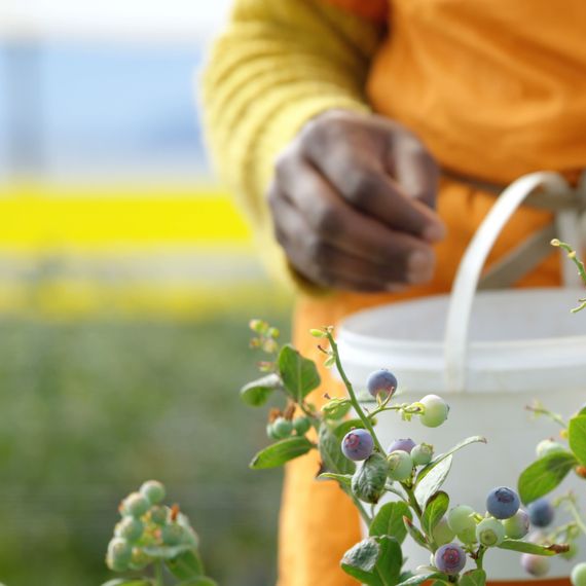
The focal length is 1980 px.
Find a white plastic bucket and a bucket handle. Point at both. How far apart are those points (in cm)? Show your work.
White plastic bucket: at (482, 368), depth: about 109.1 cm
Bucket handle: at (476, 264), depth: about 114.4 cm
Offset across the image: about 5.9 cm
Depth offset = 114.4 - 109.1 = 5.3 cm
Total distance = sqrt(offset across the image^2 + depth offset^2) = sqrt(5.9^2 + 5.3^2) = 7.9 cm
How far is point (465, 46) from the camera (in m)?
1.47
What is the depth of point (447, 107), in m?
1.47
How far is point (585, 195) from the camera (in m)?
1.42
